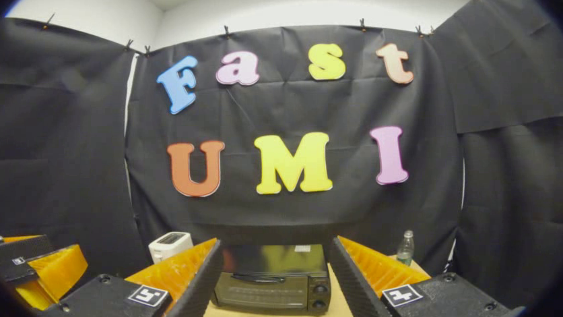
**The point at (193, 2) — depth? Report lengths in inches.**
Looks like 49.4 in.

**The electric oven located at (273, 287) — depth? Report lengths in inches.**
Looks like 18.9 in.

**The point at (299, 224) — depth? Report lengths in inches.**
Looks like 37.6 in.

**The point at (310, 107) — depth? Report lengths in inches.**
Looks like 41.1 in.

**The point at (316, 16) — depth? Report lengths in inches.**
Looks like 45.3 in.

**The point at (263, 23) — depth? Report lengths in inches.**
Looks like 46.4 in.

